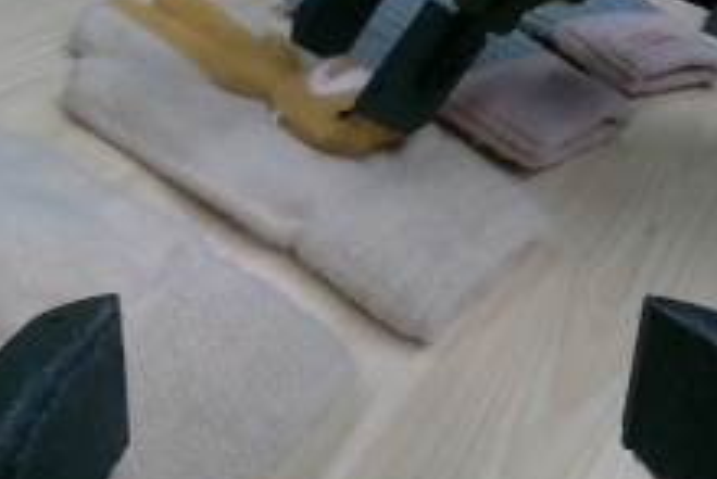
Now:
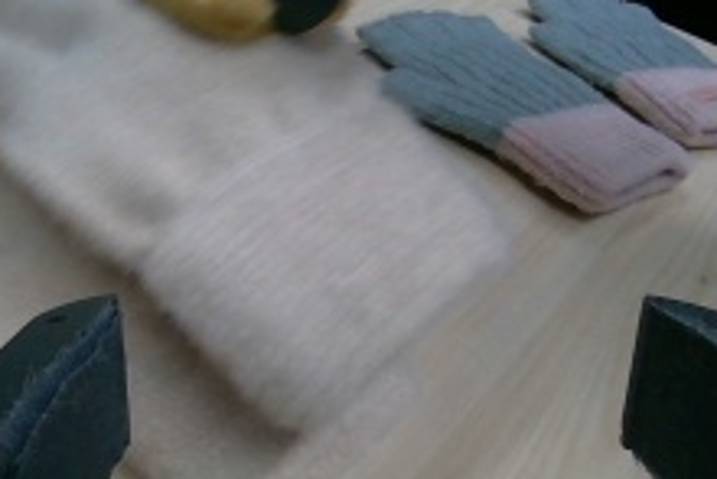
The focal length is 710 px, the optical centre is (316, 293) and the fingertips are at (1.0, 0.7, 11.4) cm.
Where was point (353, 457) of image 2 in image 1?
[284, 450]
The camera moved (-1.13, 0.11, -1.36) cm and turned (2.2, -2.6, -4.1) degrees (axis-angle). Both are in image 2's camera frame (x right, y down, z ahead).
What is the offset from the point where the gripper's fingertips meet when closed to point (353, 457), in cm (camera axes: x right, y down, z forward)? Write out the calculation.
Match in image 1: (284, 450)
Lens distortion: small
Corrected for the turn = (284, 450) rotated by (-2.2, 2.6, 4.1) degrees = (304, 477)
Disparity in x = 304 - 353 = -49 px
Pixels from centre = 304 - 316 = -12 px
Depth = (focal length · move right - pixels from centre · move ahead) / disparity = (710 · (-1.13) - (-12) · (-1.36)) / (-49) = (-802.3 - 16.32) / (-49) = -818.62 / (-49) = 16.7 cm
Right of the camera = (x - centre x) · depth / focal length = (353 - 316) · 16.7 / 710 = 0.9 cm
Down from the camera = (y - centre y) · depth / focal length = (457 - 293) · 16.7 / 710 = 3.9 cm
From the fingertips = (right, down, depth) - fingertips = (0.9, 3.9, 16.7) - (1.0, 0.7, 11.4) = (-0.1, 3.2, 5.3) cm
Would the fingertips close on that exact spot? no
